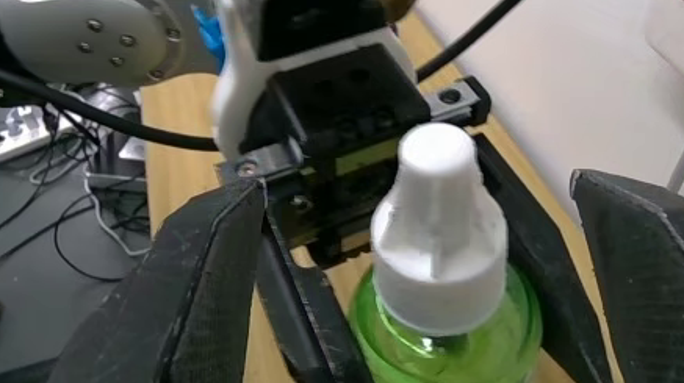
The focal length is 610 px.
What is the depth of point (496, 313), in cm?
12.7
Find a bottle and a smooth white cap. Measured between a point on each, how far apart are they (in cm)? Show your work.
Bottle: at (443, 316), depth ≈ 11.9 cm
Smooth white cap: at (440, 233), depth ≈ 11.1 cm
Offset in the image plane ≈ 1.8 cm
Depth offset = 11.9 - 11.1 = 0.8 cm
Straight-line distance = sqrt(offset in the image plane^2 + depth offset^2) = sqrt(1.8^2 + 0.8^2) = 2.0 cm
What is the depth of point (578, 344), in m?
0.131
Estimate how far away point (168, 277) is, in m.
0.070
